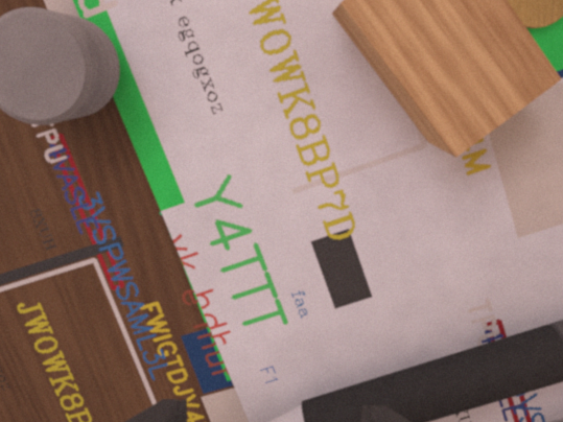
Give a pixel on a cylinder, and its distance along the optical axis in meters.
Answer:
(47, 66), 0.143 meters

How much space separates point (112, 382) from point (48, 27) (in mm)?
122

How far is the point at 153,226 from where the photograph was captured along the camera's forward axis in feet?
0.606

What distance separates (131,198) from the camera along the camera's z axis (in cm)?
18.2

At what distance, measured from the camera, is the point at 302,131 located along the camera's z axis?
0.174 metres

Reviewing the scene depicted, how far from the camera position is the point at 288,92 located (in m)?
0.171

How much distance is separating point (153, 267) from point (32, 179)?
4.8 cm

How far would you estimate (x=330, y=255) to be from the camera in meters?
0.184

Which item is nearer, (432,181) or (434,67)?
(434,67)

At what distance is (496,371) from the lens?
0.176 m

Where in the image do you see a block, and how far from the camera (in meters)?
(446, 45), 0.139 meters

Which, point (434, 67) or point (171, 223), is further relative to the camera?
point (171, 223)

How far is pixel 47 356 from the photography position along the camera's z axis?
197 millimetres

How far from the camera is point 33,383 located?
0.200m

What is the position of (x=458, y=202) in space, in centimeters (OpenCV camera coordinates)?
(5.5, -0.3, 17.9)

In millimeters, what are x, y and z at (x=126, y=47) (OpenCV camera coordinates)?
(-47, -49, 168)

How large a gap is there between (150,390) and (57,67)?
0.380 feet

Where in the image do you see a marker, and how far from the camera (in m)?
(437, 387), 0.178 m

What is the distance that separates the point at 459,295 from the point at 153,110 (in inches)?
4.52
